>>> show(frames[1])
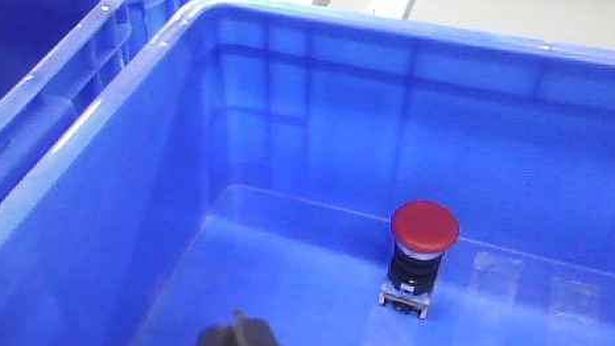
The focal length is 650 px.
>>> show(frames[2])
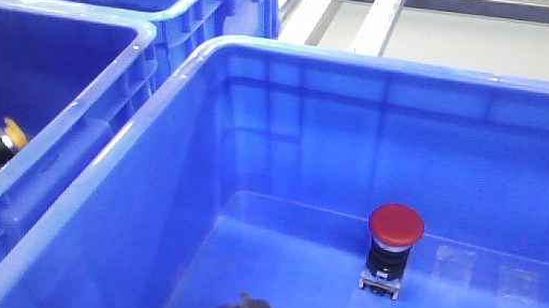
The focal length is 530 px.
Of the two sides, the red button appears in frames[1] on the right.
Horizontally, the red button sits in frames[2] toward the right.
